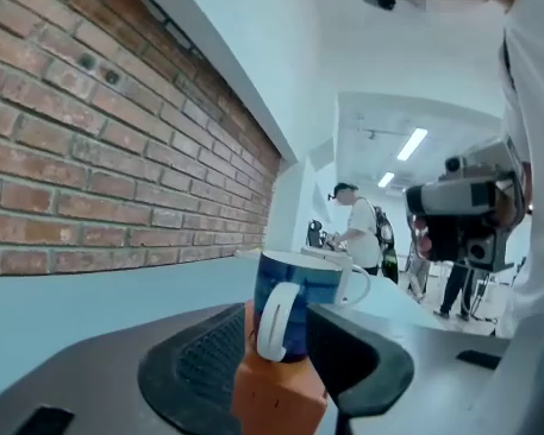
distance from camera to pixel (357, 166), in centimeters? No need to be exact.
Around 424 cm.
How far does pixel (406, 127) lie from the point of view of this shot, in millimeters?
It's 2385 mm away.
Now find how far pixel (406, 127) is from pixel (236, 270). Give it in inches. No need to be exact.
roughly 133 in
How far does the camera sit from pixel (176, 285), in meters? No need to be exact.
Looks like 0.39 m.
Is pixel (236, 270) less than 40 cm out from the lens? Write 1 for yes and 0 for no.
0
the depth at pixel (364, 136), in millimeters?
Somewhere near 2946 mm.
